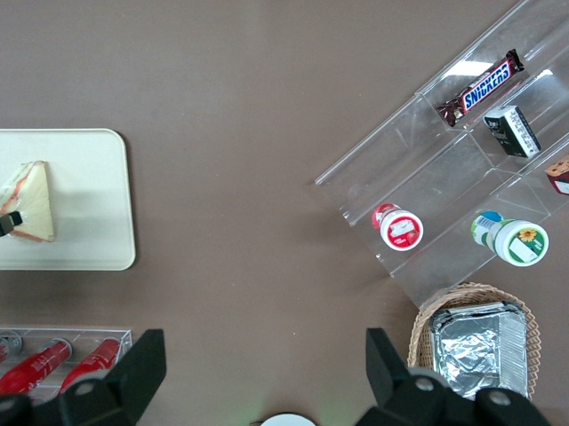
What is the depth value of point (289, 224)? About 24.2 in.
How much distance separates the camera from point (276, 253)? About 24.6 in.
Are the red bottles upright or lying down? Lying down
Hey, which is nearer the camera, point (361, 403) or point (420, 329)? Point (420, 329).
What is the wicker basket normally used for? Holding or carrying things
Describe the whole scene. A brown table holds a pale tray with a wedge of food, a clear divided organizer with snacks and small containers, and a wicker basket with a foil-wrapped item. Red bottles lie in a clear bin at the lower left. Dark gripper parts show along the bottom edge.
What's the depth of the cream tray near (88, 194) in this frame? About 24.2 in.
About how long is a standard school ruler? About 30 centimetres
